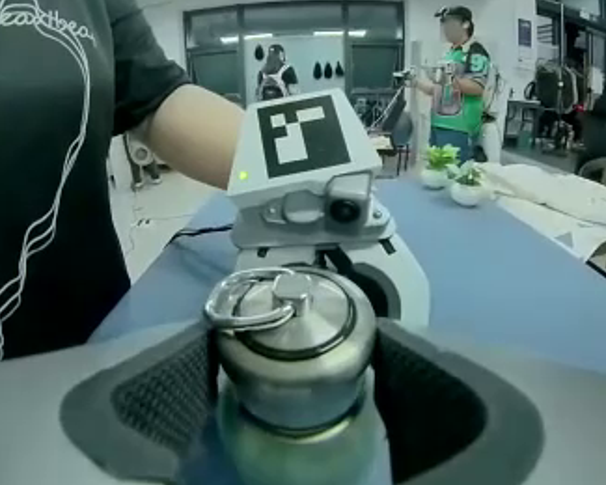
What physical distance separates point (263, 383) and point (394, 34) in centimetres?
487.6

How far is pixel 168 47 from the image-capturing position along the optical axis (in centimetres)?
358.2

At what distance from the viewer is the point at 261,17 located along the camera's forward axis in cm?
347.5

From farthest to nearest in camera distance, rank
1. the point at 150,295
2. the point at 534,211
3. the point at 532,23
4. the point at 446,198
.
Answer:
1. the point at 532,23
2. the point at 534,211
3. the point at 446,198
4. the point at 150,295

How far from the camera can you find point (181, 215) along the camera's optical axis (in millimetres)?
2570

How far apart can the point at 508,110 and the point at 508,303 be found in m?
4.94

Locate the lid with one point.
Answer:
(288, 347)

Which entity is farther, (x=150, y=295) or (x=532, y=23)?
(x=532, y=23)

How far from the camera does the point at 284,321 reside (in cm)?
8.8

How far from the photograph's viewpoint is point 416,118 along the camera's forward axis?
276.6cm

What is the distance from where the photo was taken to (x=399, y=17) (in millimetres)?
3332

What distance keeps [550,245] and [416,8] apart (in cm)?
454.9

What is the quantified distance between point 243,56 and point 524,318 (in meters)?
4.80

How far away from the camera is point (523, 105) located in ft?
11.57

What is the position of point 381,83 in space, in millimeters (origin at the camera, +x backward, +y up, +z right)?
(-3886, 2466, 1266)

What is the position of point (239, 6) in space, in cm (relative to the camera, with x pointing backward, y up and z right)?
(-337.7, 364.3, -99.7)

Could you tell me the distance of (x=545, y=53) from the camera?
10.383ft

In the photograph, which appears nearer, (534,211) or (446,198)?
(446,198)
